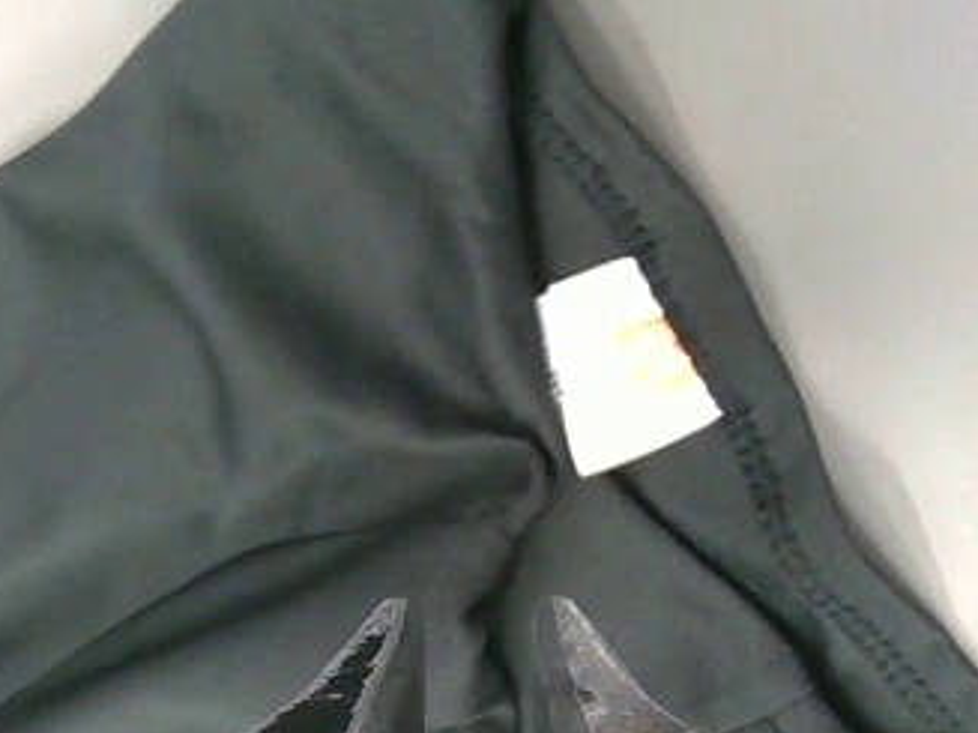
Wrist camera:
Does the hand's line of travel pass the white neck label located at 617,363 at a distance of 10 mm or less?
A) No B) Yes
A
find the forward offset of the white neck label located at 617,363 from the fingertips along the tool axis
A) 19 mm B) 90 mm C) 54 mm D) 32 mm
C
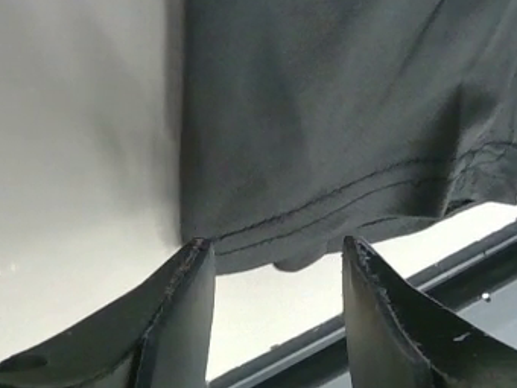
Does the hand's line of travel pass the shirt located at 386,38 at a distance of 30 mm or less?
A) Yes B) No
B
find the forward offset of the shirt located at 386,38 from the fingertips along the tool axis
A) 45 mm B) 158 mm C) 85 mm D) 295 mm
A
